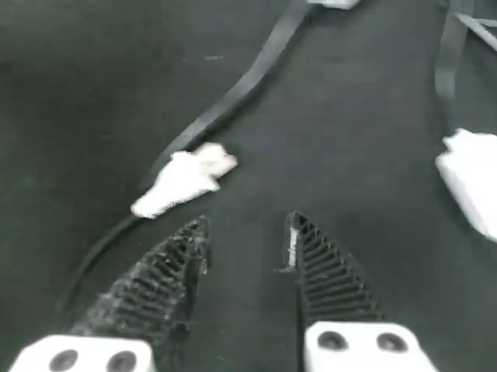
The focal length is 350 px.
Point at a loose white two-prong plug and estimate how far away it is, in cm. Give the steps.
Location: (182, 180)
Endpoints: (144, 193), (232, 155)
Span in the image = sqrt((232 - 144)^2 + (193 - 155)^2) = 96 px
Real span: about 4.9 cm
Depth = focal length * real span / span in the image = 350 * 4.9 / 96 = 17.9 cm
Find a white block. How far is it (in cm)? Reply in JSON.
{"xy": [470, 173], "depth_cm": 17.6}
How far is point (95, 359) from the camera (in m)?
0.071
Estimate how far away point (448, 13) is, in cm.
18.0
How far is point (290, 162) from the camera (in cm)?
18.3
